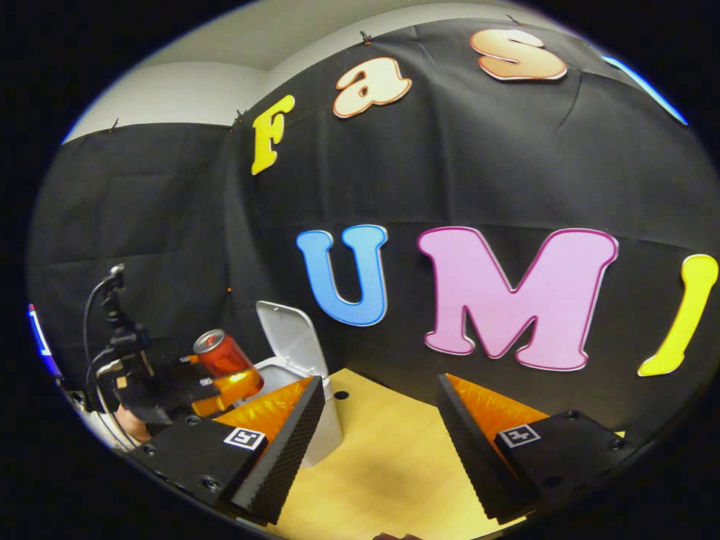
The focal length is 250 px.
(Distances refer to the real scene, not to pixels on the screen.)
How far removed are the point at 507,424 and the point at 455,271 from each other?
1.319ft

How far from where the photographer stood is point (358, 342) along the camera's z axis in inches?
29.52

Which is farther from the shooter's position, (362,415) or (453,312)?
(362,415)

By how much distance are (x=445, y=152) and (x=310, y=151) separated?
0.416 m

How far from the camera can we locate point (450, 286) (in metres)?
0.459

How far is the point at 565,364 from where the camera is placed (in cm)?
30.7

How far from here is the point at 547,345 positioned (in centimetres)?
33.3

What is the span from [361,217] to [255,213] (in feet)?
1.985

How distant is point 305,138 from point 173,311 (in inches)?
46.03

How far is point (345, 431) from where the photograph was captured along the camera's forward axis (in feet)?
2.007

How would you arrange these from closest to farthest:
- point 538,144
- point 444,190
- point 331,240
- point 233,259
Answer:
1. point 538,144
2. point 444,190
3. point 331,240
4. point 233,259

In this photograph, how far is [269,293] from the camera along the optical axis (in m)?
1.040

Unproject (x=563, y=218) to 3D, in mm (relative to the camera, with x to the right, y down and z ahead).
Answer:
(322, -97, 273)

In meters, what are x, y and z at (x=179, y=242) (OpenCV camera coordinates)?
(-0.835, -0.148, 0.873)

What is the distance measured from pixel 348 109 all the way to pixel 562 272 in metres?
0.649

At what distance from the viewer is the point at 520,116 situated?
260 mm

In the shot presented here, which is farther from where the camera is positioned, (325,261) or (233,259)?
(233,259)

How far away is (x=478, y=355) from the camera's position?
457 mm

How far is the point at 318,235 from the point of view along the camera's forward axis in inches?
26.72

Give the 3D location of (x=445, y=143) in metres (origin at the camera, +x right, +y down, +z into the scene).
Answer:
(0.158, -0.276, 0.379)

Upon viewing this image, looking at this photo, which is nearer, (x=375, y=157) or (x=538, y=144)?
(x=538, y=144)

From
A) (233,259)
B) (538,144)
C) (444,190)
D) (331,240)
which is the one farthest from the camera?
(233,259)

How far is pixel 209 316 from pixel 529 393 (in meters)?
1.234
